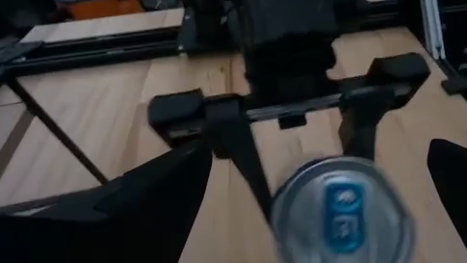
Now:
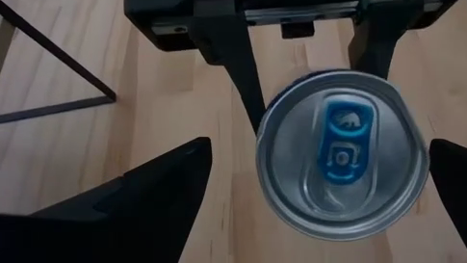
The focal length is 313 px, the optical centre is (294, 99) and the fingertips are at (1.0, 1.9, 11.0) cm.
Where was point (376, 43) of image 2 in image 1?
[362, 128]
